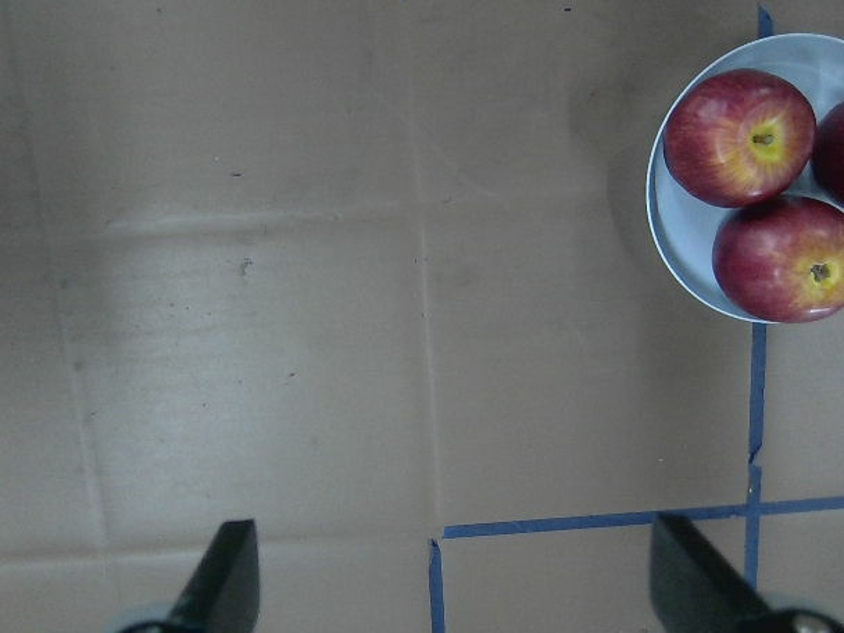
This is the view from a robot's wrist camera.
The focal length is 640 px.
Robot, how far forward along the gripper's pointing direction is the plate at pixel (808, 60) from your fingertips in centimetres? Digits only.
26.7
Could you tell me how far to the left or right the plate at pixel (808, 60) is from the fingers in centimetres?
24.2 to the right
What's the along-axis gap between the gripper tips and the apple at pixel (740, 133) in centimetres? Digits only.
21.0
Gripper-to-apple at pixel (740, 133) alignment offset, please. Report lengths in centimetres.
17.2 to the right and 12.9 up
What vertical correction in the tool frame aligns the tool tip with the plate at pixel (808, 60) in centimetres?
18.4 up
